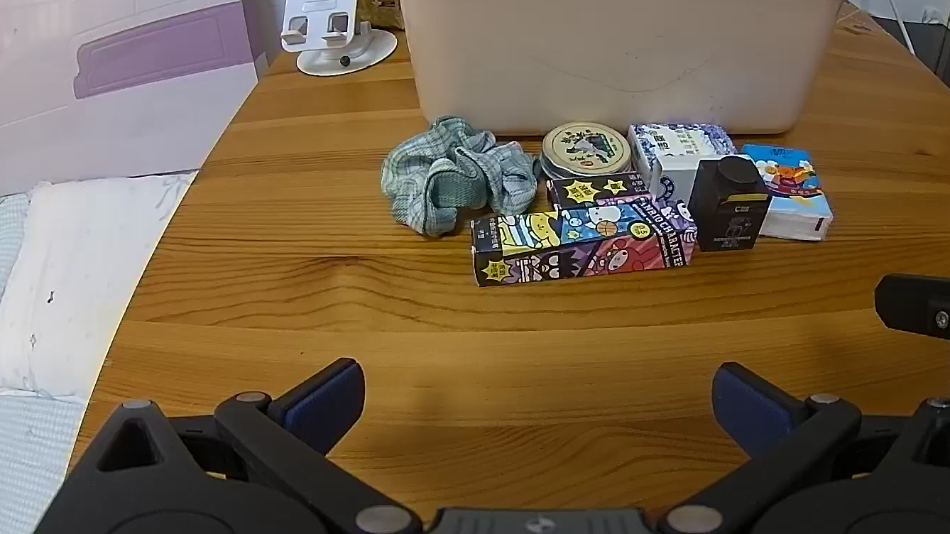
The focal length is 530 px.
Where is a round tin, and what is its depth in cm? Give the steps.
Location: (586, 148)
Opposite edges: (542, 148), (629, 148)
Size in the image = 629 - 542 = 87 px
Real size: about 5.1 cm
Depth = focal length * real size / size in the image = 530 * 5.1 / 87 = 31.1 cm
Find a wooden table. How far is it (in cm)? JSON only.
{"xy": [468, 329], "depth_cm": 24.0}
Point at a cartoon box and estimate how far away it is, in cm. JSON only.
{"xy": [582, 243], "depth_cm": 25.0}
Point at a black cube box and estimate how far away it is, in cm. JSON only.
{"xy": [728, 204], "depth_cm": 25.3}
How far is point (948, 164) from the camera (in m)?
0.352
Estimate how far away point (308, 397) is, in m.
0.108
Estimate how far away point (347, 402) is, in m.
0.128
